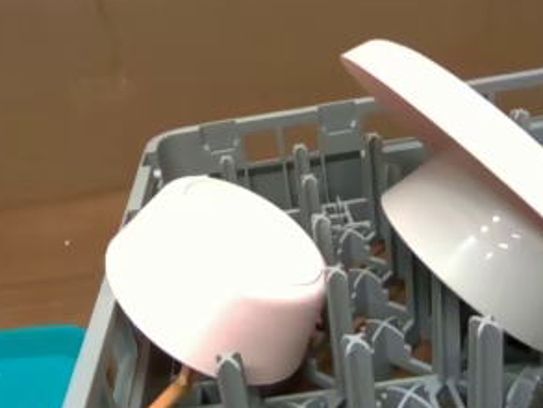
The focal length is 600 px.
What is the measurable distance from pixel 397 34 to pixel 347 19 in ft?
0.163

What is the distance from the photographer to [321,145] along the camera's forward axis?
1.576ft

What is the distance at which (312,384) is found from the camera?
33.7 cm

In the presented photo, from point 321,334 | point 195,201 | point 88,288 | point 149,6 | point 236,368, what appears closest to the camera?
point 236,368

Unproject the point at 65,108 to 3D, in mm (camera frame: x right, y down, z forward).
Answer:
(-208, -97, 594)

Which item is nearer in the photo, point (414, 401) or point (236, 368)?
point (236, 368)

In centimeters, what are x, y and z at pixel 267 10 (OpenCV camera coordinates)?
(-0.4, -18.0, 55.4)

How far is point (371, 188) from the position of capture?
47.2 centimetres

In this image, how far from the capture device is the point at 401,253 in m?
0.409

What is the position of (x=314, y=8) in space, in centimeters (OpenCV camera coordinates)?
(3.9, -18.1, 55.5)

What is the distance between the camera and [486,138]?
0.258 metres

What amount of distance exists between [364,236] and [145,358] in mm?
215

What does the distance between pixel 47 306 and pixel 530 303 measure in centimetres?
34.7

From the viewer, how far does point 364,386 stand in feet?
0.807

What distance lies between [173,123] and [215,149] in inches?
5.70

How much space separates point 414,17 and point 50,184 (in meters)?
0.406

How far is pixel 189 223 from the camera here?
283 mm

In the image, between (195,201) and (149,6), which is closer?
(195,201)

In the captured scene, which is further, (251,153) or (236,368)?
(251,153)

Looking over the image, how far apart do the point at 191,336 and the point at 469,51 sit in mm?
434

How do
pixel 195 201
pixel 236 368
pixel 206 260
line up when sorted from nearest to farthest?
pixel 236 368 → pixel 206 260 → pixel 195 201

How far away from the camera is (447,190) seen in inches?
11.24

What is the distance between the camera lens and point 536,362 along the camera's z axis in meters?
0.313
